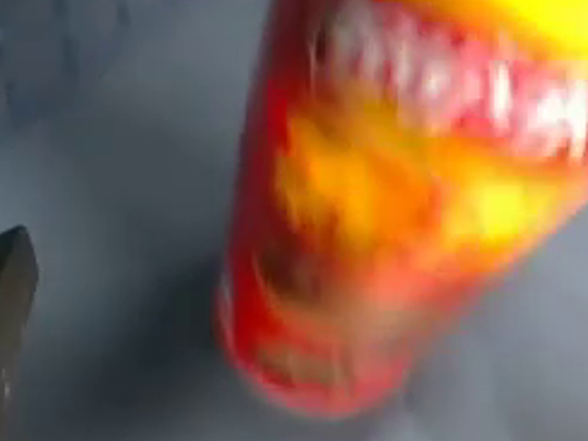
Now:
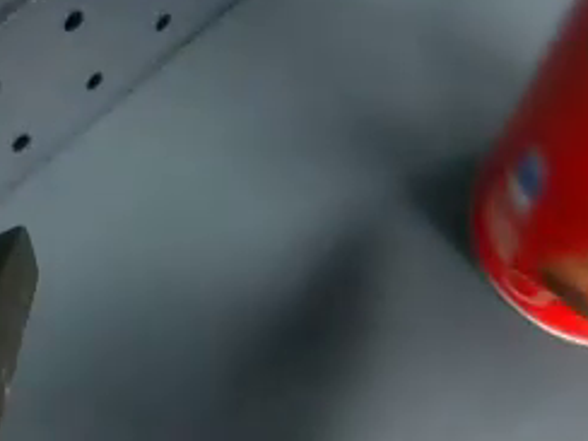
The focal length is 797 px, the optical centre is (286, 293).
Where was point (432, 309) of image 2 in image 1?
[195, 375]
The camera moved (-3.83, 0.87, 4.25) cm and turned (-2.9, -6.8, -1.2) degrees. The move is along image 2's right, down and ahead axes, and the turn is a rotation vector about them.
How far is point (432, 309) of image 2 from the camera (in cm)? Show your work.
Match in image 1: (195, 375)
Lens distortion: small
Corrected for the turn = (195, 375) rotated by (2.9, 6.8, 1.2) degrees = (289, 333)
Parallax in x = 289 - 432 = -143 px
Pixels from centre = 289 - 286 = 3 px
Depth = (focal length · move right - pixels from centre · move ahead) / parallax = (797 · (-3.83) - 3 · 4.25) / (-143) = (-3052.51 - 12.75) / (-143) = -3065.26 / (-143) = 21.4 cm
